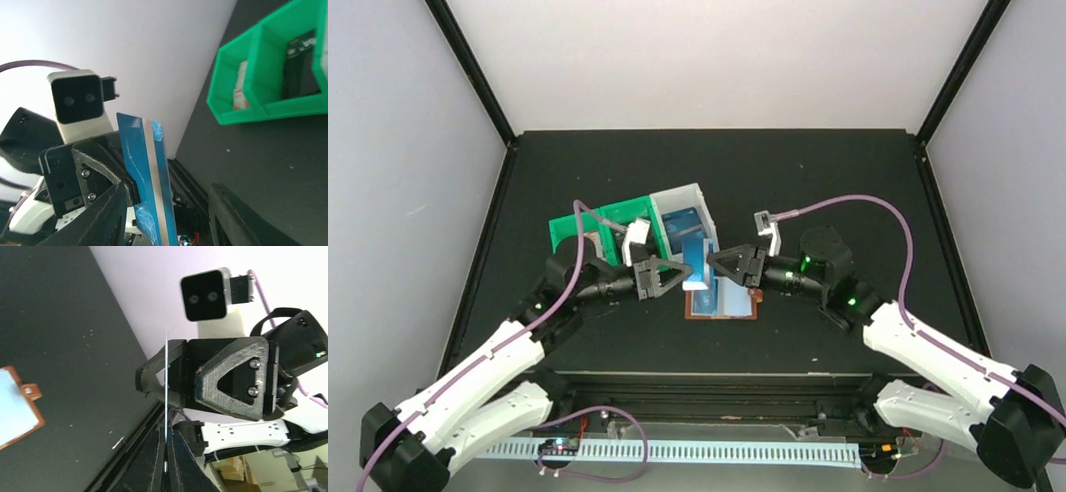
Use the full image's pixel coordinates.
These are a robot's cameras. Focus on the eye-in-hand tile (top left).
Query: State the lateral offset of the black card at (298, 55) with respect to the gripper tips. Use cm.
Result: 23.5 centimetres right
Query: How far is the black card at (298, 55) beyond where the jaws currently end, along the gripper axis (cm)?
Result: 30.4 centimetres
